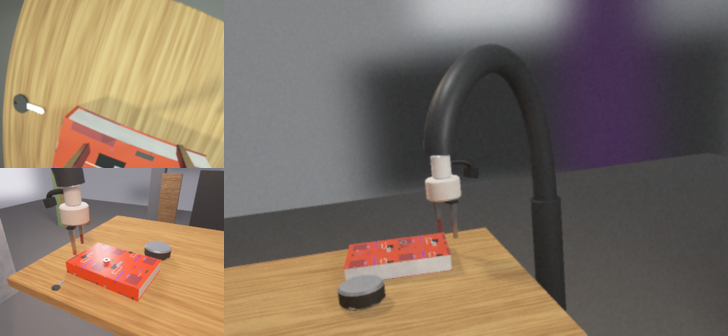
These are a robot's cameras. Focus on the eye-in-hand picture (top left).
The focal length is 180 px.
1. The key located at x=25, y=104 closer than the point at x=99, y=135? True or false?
false
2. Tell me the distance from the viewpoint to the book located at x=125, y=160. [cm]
roughly 14.4 cm
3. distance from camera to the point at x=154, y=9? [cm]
roughly 15.4 cm
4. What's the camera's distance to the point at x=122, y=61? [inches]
roughly 6.5 in
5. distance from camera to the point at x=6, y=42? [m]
roughly 1.142 m
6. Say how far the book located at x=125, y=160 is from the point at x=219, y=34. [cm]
roughly 14.8 cm
